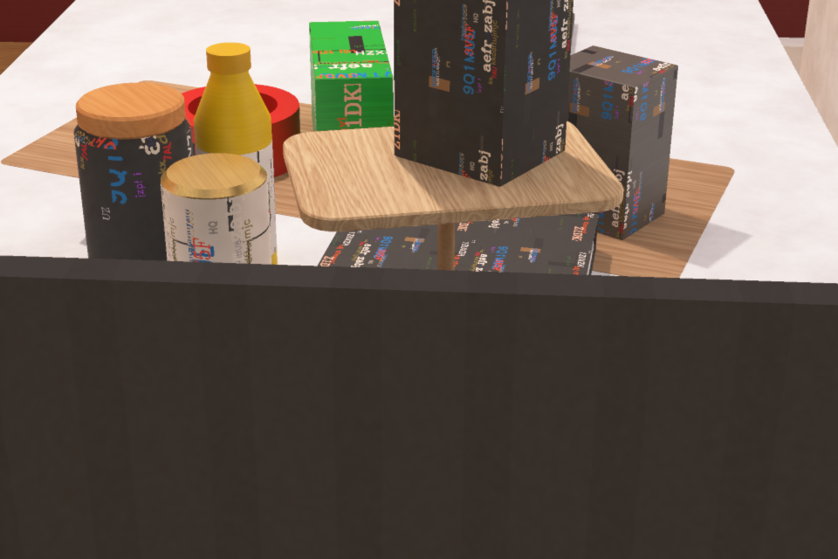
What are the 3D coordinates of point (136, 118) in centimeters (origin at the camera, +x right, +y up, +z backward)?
(-17.9, 10.2, -88.6)

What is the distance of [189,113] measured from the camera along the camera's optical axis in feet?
3.826

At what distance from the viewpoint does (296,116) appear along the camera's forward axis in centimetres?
117.3

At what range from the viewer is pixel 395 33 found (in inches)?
30.03

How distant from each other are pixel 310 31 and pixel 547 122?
0.498m

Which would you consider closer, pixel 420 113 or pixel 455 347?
pixel 455 347

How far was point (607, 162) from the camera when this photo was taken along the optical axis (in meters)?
1.044

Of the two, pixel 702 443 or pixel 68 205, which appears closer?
pixel 702 443

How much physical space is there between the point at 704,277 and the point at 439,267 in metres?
0.276

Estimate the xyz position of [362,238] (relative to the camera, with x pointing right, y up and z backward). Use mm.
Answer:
(-40, 29, -995)

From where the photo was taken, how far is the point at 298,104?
118.6cm

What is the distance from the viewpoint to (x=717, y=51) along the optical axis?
147.4cm

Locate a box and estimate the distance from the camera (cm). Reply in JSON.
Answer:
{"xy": [626, 128], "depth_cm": 102.3}

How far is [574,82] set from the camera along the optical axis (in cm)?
103.7

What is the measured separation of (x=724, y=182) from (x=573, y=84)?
0.650ft

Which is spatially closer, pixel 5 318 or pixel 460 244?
pixel 5 318

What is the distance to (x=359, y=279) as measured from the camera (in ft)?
1.954

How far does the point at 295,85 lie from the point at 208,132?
435mm
